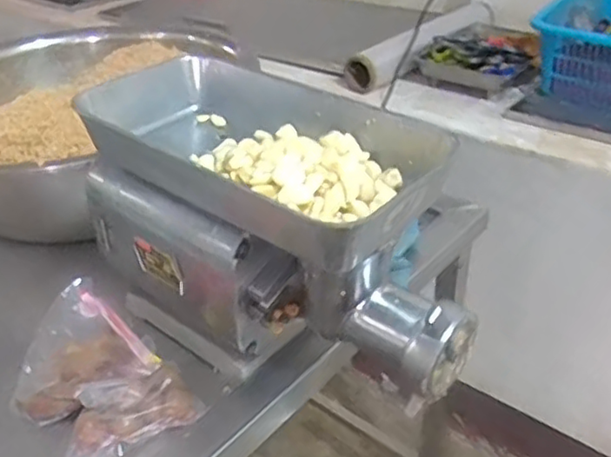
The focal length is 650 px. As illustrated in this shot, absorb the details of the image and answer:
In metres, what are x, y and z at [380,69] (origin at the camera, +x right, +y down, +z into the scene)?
(0.166, -0.354, 1.449)

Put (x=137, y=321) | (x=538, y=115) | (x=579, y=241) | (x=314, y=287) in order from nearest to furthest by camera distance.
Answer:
(x=314, y=287)
(x=137, y=321)
(x=579, y=241)
(x=538, y=115)

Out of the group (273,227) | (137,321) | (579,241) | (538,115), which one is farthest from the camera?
(538,115)

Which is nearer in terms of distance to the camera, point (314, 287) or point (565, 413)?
point (314, 287)

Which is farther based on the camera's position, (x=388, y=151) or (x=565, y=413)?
(x=565, y=413)

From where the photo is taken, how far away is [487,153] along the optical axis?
126.0 cm

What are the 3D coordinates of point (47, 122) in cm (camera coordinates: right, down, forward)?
(-38.8, -15.9, 96.2)

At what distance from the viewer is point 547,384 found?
137.2cm

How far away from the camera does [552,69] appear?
1.330 m

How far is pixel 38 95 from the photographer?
3.281ft

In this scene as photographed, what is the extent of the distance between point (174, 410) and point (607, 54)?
1.048m

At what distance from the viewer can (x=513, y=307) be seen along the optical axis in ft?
4.204

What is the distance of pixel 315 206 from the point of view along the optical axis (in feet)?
1.902

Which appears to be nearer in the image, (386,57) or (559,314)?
(559,314)

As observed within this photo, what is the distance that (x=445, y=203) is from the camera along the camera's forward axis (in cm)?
97.8

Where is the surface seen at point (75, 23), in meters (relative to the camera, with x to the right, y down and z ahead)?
(-0.739, -0.660, 2.056)

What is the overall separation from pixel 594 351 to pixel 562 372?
0.098 metres

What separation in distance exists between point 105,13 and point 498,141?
136.0 centimetres

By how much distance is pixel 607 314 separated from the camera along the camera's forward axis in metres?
1.217

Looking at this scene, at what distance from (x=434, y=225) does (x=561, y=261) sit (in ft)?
1.268

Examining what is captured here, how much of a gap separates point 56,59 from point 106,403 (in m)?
0.837

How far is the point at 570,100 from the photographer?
4.405 ft

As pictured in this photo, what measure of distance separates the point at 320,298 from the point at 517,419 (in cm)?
109.8
